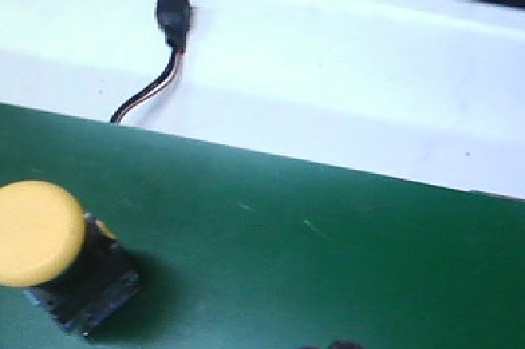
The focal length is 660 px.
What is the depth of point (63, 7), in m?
0.44
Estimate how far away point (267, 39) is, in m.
0.43
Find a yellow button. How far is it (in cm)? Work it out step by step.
Pixel: (27, 227)
Edge pixels: (26, 181), (26, 286)
Span in the image = 286 - 181 = 105 px
Physical span ≈ 3.7 cm
Depth = focal length * physical span / span in the image = 660 * 3.7 / 105 = 23.3 cm
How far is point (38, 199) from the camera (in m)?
0.23
